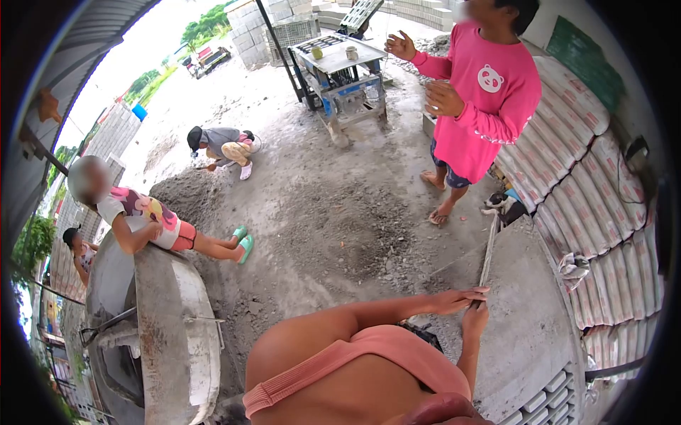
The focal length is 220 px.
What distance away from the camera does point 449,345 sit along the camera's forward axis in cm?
48.9

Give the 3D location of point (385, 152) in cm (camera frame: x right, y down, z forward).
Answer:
(39.8, -62.3, 177.6)

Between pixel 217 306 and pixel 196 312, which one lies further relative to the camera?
pixel 217 306

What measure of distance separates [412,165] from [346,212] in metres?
0.71

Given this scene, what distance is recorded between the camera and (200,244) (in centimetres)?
115.2

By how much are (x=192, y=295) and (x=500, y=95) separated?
151.6cm

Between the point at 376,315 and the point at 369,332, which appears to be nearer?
the point at 369,332

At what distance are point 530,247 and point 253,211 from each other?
1.94 metres

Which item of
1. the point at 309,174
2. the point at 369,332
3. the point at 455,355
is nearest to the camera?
the point at 369,332

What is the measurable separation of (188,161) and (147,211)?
2441 mm

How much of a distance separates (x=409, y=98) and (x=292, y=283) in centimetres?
227.5

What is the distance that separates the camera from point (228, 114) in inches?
110.86

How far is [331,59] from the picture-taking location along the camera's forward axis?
121.9cm

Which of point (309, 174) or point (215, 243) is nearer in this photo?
point (215, 243)

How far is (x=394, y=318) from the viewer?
457 millimetres

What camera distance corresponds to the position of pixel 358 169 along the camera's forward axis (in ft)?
5.81

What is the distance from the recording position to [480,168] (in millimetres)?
765

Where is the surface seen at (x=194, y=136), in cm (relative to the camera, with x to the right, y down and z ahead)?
(-131.2, -80.4, 153.8)

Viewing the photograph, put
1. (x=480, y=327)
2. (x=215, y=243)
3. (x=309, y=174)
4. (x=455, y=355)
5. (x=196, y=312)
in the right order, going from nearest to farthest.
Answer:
1. (x=480, y=327)
2. (x=455, y=355)
3. (x=196, y=312)
4. (x=215, y=243)
5. (x=309, y=174)

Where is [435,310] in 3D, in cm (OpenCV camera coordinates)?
(23.6, 21.1, 47.1)

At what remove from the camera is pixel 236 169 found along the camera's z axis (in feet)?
7.00

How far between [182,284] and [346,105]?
174.5 cm

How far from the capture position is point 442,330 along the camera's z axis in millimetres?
509
